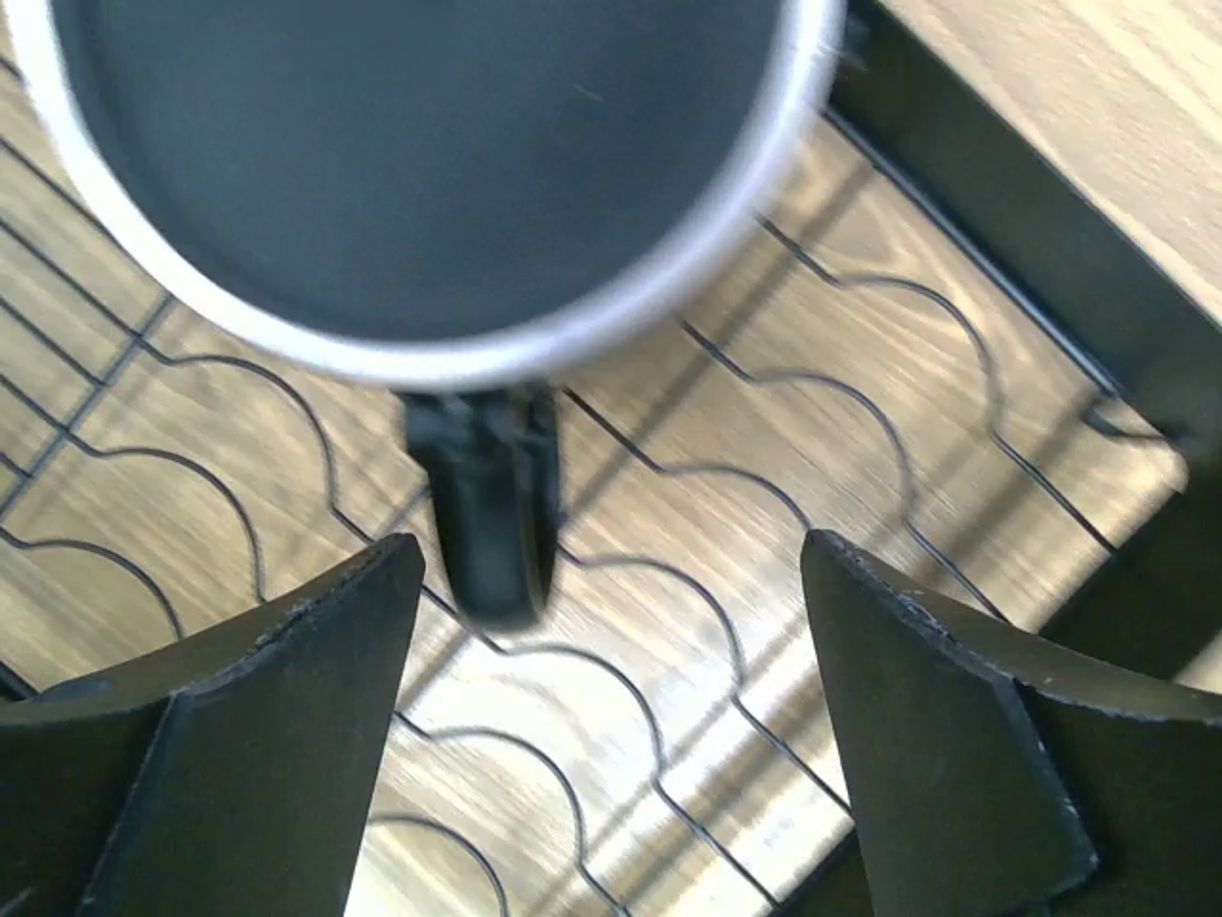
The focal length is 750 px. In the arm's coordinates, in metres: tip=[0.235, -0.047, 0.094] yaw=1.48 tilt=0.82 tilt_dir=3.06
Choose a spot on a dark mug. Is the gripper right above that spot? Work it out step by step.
Dark mug: at (421, 172)
Where the gripper would land: (609, 502)
Gap right in the picture ≈ -0.021 m
Gap up in the picture ≈ 0.057 m
Picture right, in the arm's axes = (cos(yaw), sin(yaw)) = (cos(1.48), sin(1.48)) = (0.091, 0.996)
Picture up, in the arm's axes = (-sin(yaw), cos(yaw)) = (-0.996, 0.091)
Move = gap right · picture right + gap up · picture up = -0.021 · (0.091, 0.996) + 0.057 · (-0.996, 0.091) = (-0.059, -0.016) m
New position = tip + move = (0.235, -0.047) + (-0.059, -0.016) = (0.176, -0.063) m
Distance to move = √((-0.059)² + (-0.016)²) = 0.061 m
Lined up (within 0.02 m)? 0.061 ≥ 0.02, so no
